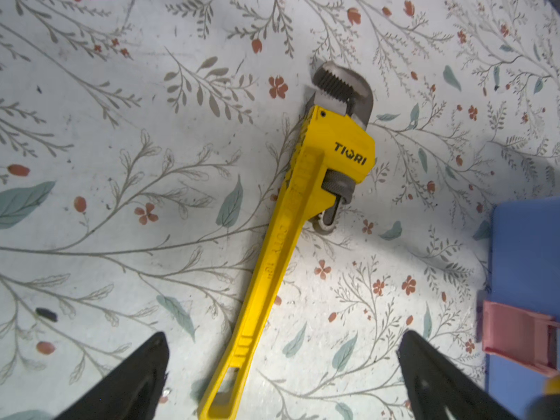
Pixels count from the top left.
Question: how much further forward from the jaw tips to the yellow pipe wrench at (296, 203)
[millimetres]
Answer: Roughly 89 mm.

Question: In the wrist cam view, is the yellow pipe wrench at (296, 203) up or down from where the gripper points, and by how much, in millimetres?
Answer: Should be 17 mm up.

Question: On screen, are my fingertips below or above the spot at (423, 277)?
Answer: The fingertips appear below the spot at (423, 277) in the camera image.

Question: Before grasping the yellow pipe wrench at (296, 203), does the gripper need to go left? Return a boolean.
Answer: false

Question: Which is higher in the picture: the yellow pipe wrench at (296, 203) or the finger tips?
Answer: In the picture, the yellow pipe wrench at (296, 203) appears higher than the finger tips.

